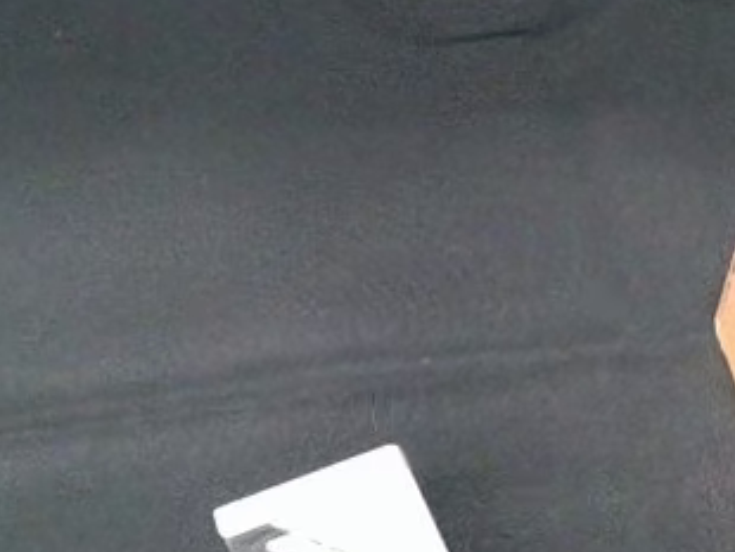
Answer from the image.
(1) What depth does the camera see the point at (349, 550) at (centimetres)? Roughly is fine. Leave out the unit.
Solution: 18
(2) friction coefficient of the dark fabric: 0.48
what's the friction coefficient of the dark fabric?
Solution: the dark fabric's friction coefficient is 0.48.
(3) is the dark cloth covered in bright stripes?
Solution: no, the cloth looks plain, with just a few creases and faint specks.
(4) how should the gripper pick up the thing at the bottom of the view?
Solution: gently, by its opposite edges
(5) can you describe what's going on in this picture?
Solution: a dark, slightly wrinkled fabric surface fills most of the view. a white object with rounded corners and some grey on it pokes in at the bottom, and a bit of something orange-tan shows at the right edge.
